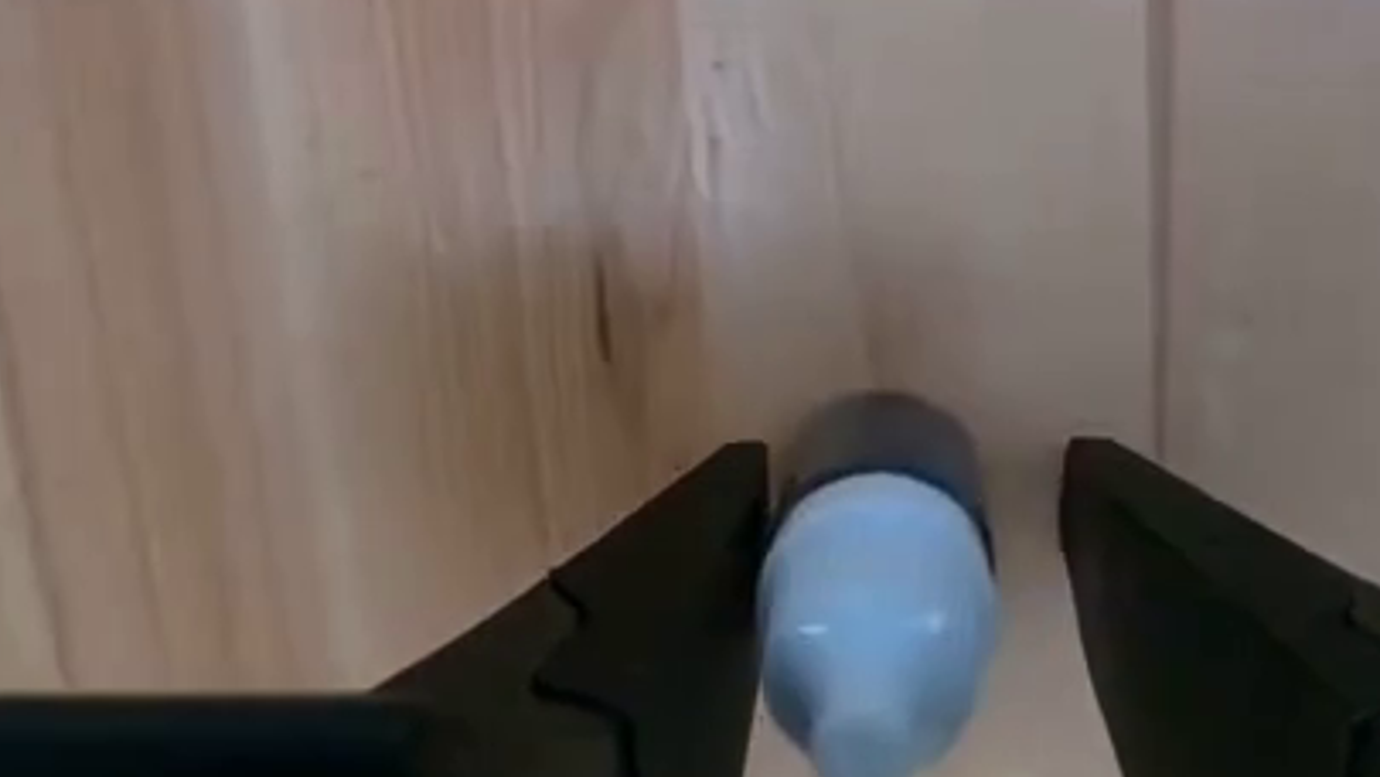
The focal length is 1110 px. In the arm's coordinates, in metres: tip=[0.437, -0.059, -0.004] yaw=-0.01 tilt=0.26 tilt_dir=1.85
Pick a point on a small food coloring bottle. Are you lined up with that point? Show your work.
Small food coloring bottle: pixel (874, 618)
Where the gripper would land: (928, 496)
Error right in the picture: about -0.004 m
Error up in the picture: about -0.002 m
Picture right, in the arm's axes = (cos(yaw), sin(yaw)) = (cos(-0.01), sin(-0.01)) = (1.000, -0.010)
Picture up, in the arm's axes = (-sin(yaw), cos(yaw)) = (0.010, 1.000)
Move = error right * picture right + error up * picture up = -0.004 * (1.000, -0.010) + (-0.002) * (0.010, 1.000) = (-0.004, -0.002) m
Target = tip + move = (0.437, -0.059) + (-0.004, -0.002) = (0.433, -0.061) m
Distance to move = sqrt((-0.004)^2 + (-0.002)^2) = 0.004 m
Lined up (within 0.02 m)? 0.004 < 0.02, so yes
